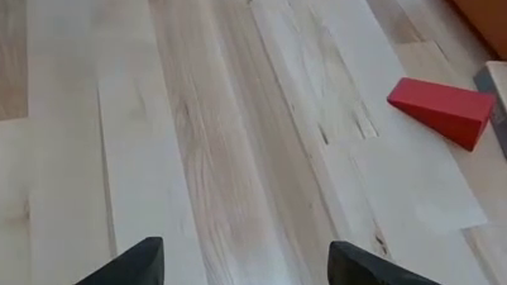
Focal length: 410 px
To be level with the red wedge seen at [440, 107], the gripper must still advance 17.4 centimeters.
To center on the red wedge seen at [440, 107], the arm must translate right.
